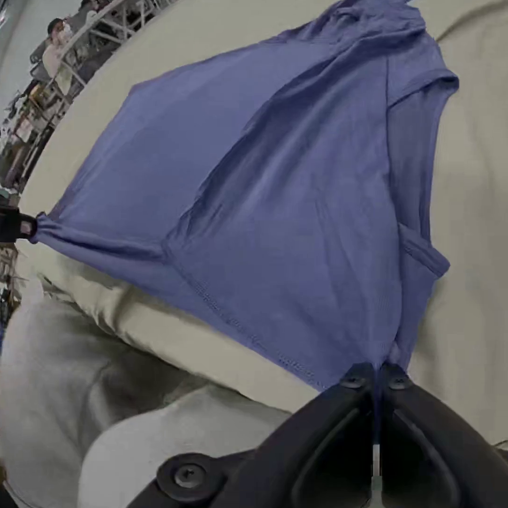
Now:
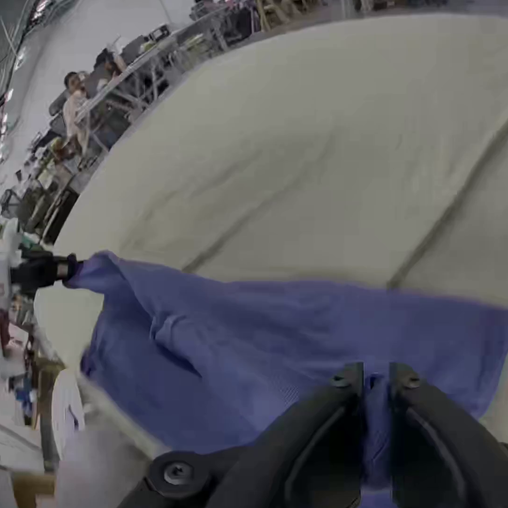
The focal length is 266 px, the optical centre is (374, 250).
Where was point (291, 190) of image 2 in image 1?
[267, 49]
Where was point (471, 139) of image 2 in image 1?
[438, 17]
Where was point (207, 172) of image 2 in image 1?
[190, 55]
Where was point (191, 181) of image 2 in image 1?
[174, 64]
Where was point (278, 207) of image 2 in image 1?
[253, 60]
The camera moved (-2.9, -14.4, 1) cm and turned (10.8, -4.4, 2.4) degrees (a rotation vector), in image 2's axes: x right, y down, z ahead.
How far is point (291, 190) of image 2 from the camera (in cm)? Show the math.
Same point in image 1: (267, 49)
Lens distortion: too large to triangulate
Depth by eye: about 34.7 cm
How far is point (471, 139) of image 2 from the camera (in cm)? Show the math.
Same point in image 1: (438, 17)
Lens distortion: too large to triangulate
Depth by eye: about 34.4 cm
